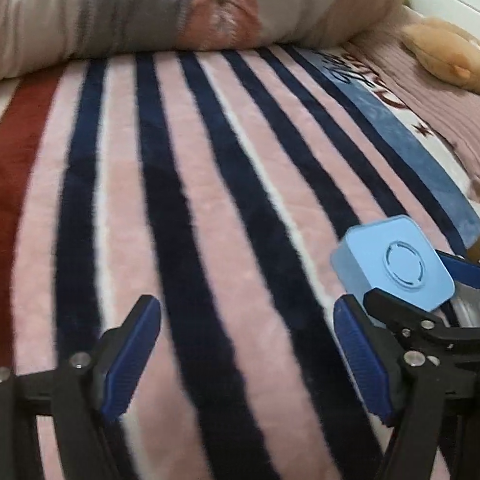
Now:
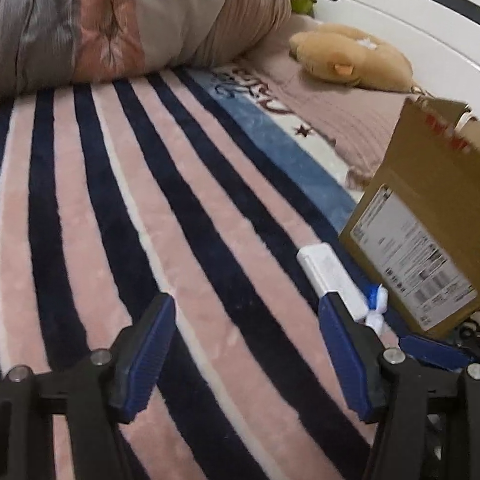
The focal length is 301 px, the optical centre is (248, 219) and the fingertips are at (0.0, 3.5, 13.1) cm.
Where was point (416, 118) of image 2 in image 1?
out of view
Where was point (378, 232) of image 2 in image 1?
out of view
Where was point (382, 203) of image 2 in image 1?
out of view
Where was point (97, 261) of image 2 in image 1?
[241, 259]
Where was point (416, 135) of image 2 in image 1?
out of view
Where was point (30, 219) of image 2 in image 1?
[146, 198]
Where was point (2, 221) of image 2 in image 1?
[107, 197]
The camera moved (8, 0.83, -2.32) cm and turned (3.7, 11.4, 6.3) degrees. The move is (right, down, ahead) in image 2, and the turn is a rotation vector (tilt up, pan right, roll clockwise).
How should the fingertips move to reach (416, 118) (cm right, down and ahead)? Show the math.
In image 1: out of view, so can't triangulate
Estimated depth ≈ 19.0 cm
Right of the camera ≈ 12.5 cm
Down from the camera ≈ -7.6 cm
Offset = (right, down, depth) - fingertips = (12.5, -7.6, 19.0) - (0.0, 3.5, 13.1) = (12.5, -11.1, 5.9) cm
If I closed now, would that point be between the fingertips? no
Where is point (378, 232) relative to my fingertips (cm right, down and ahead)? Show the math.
In image 1: out of view, so can't triangulate
Estimated depth ≈ 26.3 cm
Right of the camera ≈ 12.2 cm
Down from the camera ≈ 1.2 cm
Offset = (right, down, depth) - fingertips = (12.2, 1.2, 26.3) - (0.0, 3.5, 13.1) = (12.2, -2.3, 13.2) cm
If I closed now, would that point be between the fingertips? no
